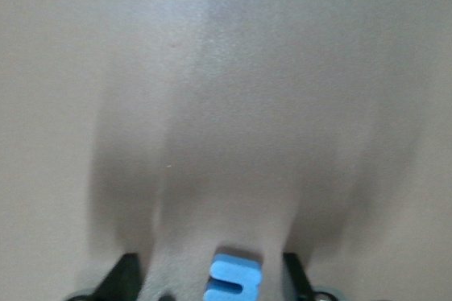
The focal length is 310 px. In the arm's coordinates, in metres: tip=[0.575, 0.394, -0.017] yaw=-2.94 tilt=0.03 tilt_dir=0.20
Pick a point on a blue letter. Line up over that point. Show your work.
Blue letter: at (230, 294)
Spot straight below the gripper: (209, 262)
Gap right in the image ≈ 0.011 m
Gap up in the image ≈ -0.006 m
Image right, in the arm's axes = (cos(yaw), sin(yaw)) = (cos(-2.94), sin(-2.94)) = (-0.980, -0.200)
Image up, in the arm's axes = (-sin(yaw), cos(yaw)) = (0.200, -0.980)
Move = gap right * image right + gap up * image up = 0.011 * (-0.980, -0.200) + (-0.006) * (0.200, -0.980) = (-0.012, 0.004) m
Target = tip + move = (0.575, 0.394) + (-0.012, 0.004) = (0.563, 0.398) m
Distance to move = sqrt((-0.012)^2 + 0.004^2) = 0.013 m
Lined up before the move (within 0.02 m)? 0.013 < 0.02, so yes
